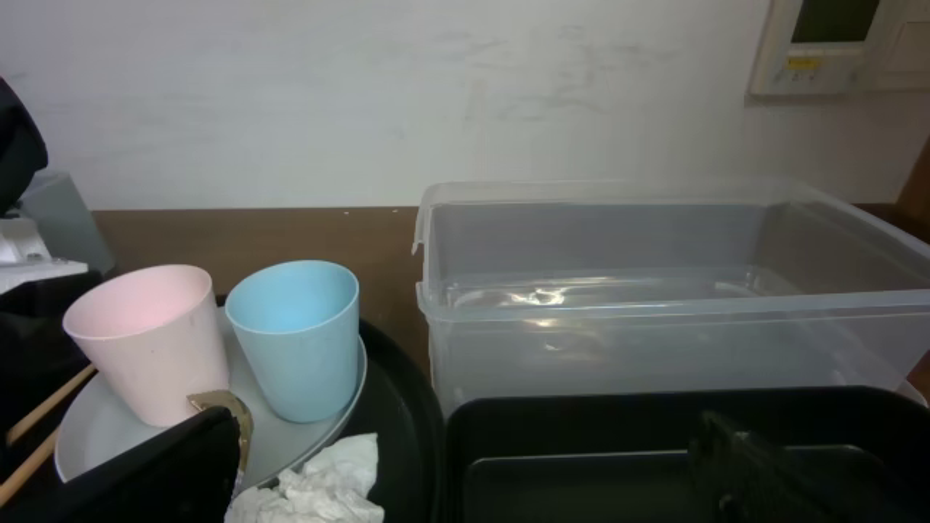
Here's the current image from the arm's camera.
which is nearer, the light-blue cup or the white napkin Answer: The white napkin
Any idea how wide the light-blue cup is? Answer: 0.066 meters
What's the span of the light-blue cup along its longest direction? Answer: 0.102 meters
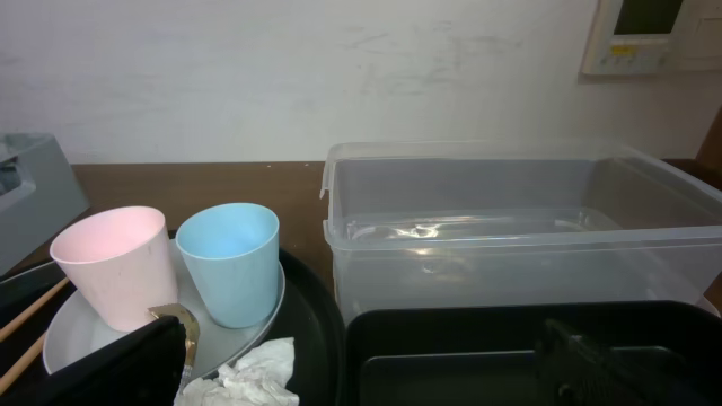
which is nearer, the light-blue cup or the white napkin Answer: The white napkin
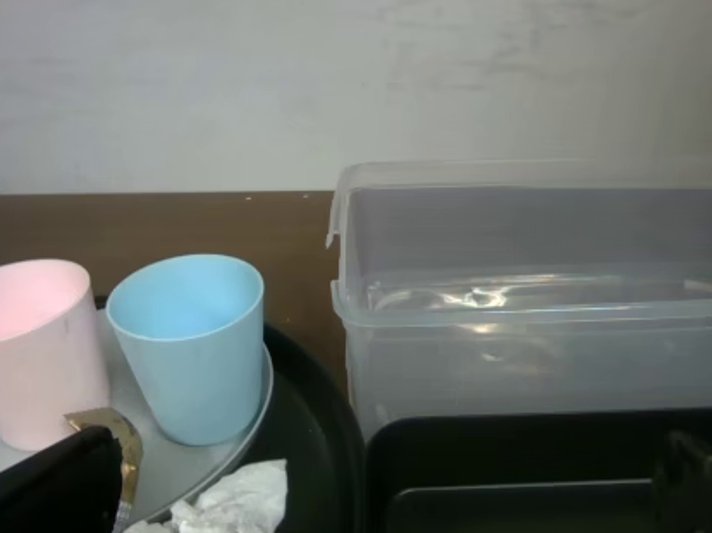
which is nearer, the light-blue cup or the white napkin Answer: The white napkin
